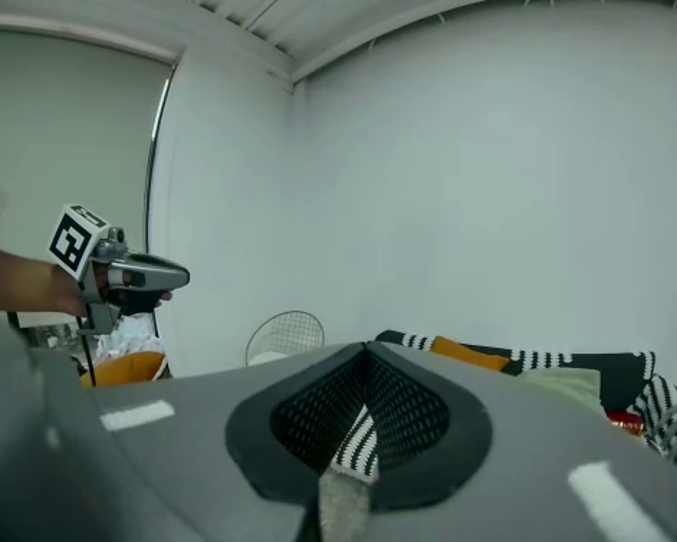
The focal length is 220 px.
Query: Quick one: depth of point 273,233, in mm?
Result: 1964 mm
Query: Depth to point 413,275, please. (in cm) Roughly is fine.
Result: 147 cm
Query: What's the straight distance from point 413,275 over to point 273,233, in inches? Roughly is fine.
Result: 50 in
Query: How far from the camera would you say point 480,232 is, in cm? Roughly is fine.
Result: 115 cm
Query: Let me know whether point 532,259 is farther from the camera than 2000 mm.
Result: no
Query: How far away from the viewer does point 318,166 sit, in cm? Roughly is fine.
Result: 185 cm
